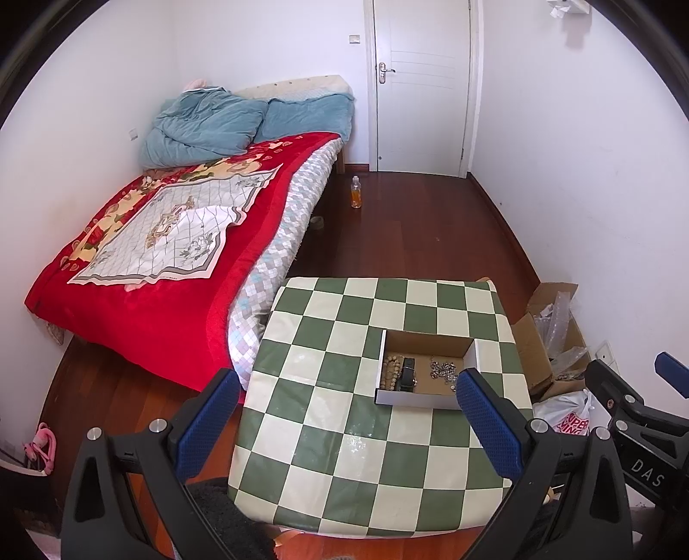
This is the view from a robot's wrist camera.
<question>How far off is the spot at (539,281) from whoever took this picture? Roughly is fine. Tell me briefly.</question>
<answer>That's 1.11 meters.</answer>
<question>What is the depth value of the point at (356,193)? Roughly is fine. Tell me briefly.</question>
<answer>Somewhere near 1.70 meters.</answer>
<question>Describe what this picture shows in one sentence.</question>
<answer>A bedroom with a red-covered bed, a closed white door and a checkered table holding a shallow box of small items, seen between the arms of a gripper.</answer>
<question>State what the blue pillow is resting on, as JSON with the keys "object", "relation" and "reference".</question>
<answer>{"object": "blue pillow", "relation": "on", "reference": "bed"}</answer>
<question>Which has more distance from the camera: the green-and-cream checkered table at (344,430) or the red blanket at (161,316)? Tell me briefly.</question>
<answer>The red blanket lies farther out.</answer>
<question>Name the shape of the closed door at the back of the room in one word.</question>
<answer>Rectangular</answer>
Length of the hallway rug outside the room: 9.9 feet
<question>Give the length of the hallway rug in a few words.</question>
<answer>9.9 feet</answer>
